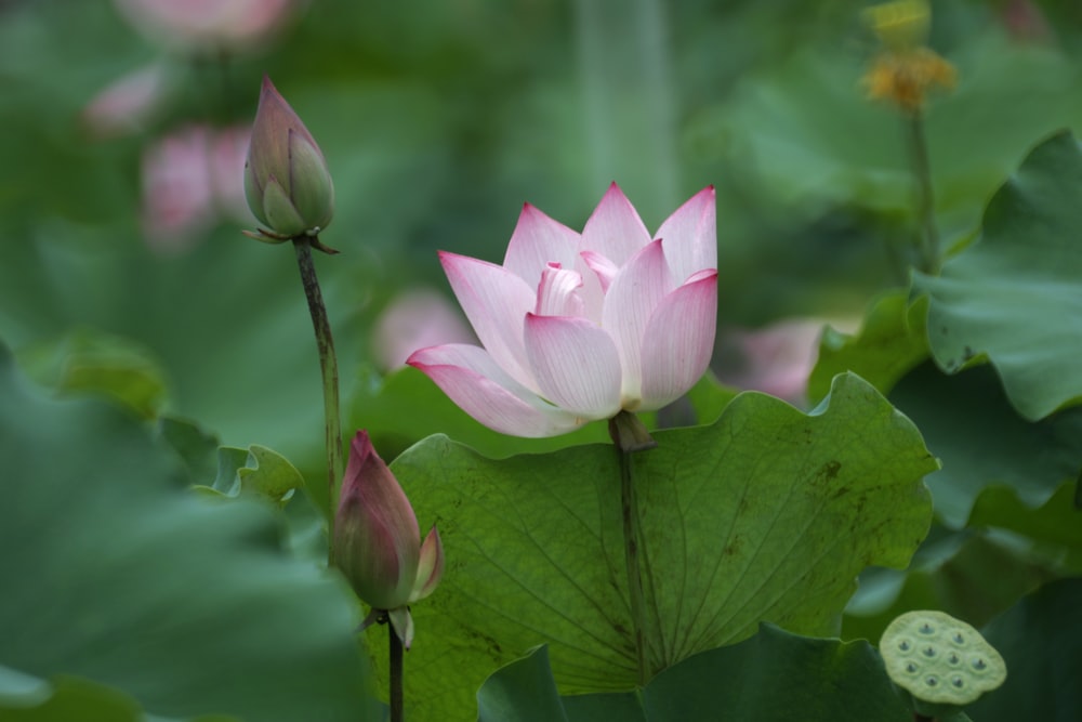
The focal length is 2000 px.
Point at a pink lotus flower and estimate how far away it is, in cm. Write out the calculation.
Position in the image: (582, 319)
Edge pixels: (439, 384), (716, 257)
Size in the image = √((716 - 439)² + (384 - 257)²) = 305 px
Real size ≈ 18.6 cm
Distance = focal length × real size / size in the image = 2000 × 18.6 / 305 = 122.0 cm
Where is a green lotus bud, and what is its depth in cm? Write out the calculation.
Position in the image: (286, 171)
Edge pixels: (264, 76), (299, 234)
Size in the image = √((299 - 264)² + (234 - 76)²) = 162 px
Real size ≈ 9.6 cm
Distance = focal length × real size / size in the image = 2000 × 9.6 / 162 = 118.5 cm
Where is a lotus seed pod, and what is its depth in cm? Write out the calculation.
Position in the image: (939, 659)
Edge pixels: (881, 638), (1002, 683)
Size in the image = √((1002 - 881)² + (683 - 638)²) = 129 px
Real size ≈ 7.2 cm
Distance = focal length × real size / size in the image = 2000 × 7.2 / 129 = 111.6 cm
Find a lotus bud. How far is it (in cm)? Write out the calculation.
Position in the image: (382, 539)
Edge pixels: (354, 437), (408, 647)
Size in the image = √((408 - 354)² + (647 - 437)²) = 217 px
Real size ≈ 12.1 cm
Distance = focal length × real size / size in the image = 2000 × 12.1 / 217 = 111.5 cm
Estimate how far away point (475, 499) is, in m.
1.264
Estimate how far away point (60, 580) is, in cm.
107.7
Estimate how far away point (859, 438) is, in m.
1.239
